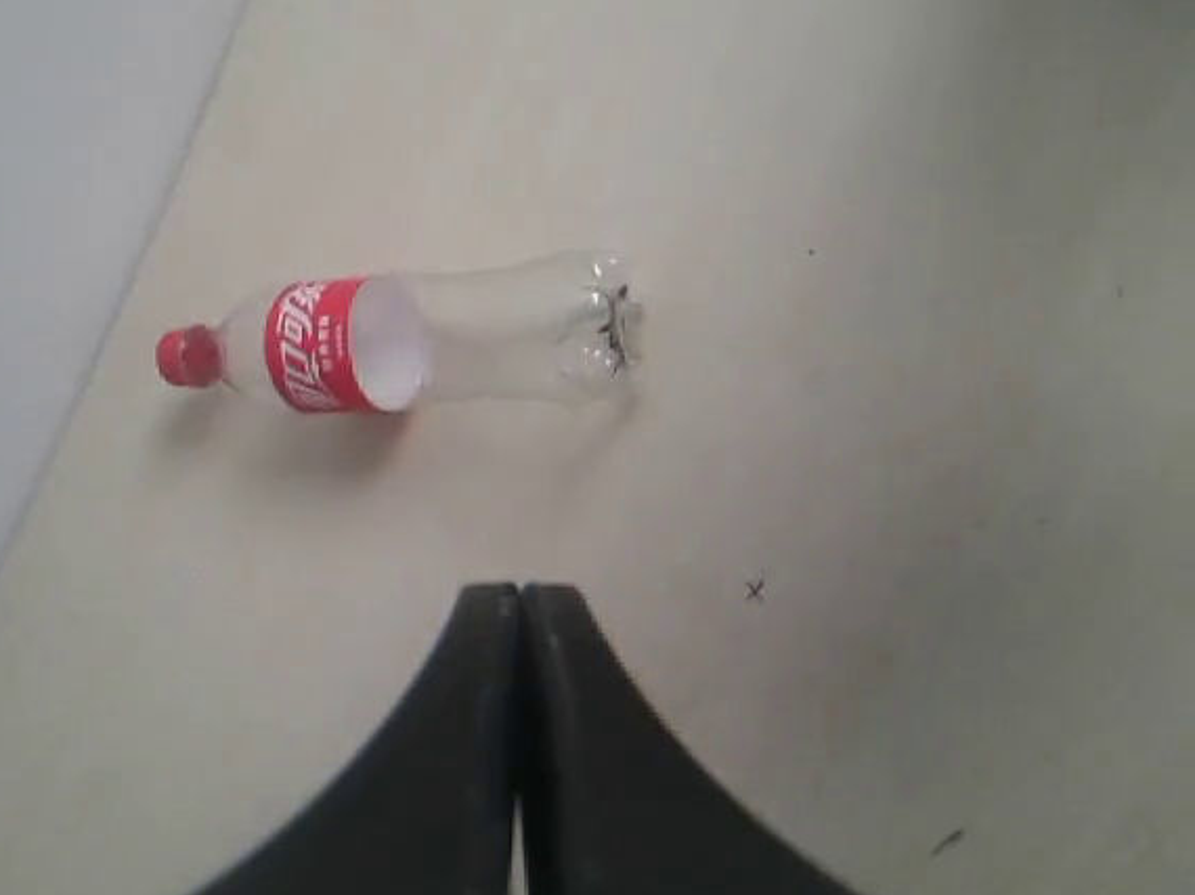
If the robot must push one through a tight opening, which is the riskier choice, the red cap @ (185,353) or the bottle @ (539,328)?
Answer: the bottle
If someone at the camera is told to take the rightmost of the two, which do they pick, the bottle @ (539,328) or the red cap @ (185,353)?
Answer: the bottle
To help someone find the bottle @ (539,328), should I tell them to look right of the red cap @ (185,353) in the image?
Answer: yes
